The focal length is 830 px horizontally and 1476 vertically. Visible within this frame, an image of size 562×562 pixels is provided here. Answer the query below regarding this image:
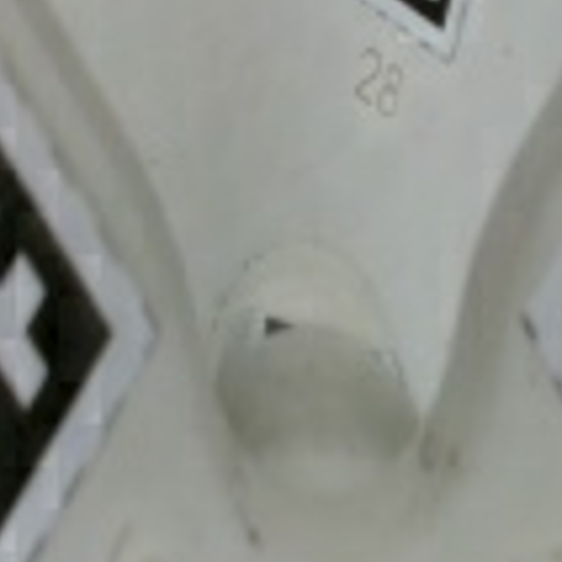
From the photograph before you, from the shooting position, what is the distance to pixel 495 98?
15.9 cm

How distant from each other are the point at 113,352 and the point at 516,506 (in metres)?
0.028

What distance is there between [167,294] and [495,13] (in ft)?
0.428

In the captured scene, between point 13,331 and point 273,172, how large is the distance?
93 mm

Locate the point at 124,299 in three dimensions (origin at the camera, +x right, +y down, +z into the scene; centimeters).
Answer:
(-1.0, 0.1, 5.2)

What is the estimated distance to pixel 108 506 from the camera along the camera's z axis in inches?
2.16

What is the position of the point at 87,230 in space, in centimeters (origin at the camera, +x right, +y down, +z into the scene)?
(-1.2, -0.2, 5.1)

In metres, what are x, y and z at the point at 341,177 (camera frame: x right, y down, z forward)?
(0.010, -0.010, 0.141)

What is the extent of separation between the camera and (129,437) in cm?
5.4

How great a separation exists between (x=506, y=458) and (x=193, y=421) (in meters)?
0.021

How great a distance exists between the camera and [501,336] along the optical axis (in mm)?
55

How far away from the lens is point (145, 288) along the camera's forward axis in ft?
0.171

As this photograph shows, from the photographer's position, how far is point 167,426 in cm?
5.4

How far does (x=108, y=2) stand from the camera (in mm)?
141

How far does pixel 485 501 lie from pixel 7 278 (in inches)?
1.27

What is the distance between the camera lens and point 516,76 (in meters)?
0.168

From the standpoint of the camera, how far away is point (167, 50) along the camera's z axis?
14.4cm
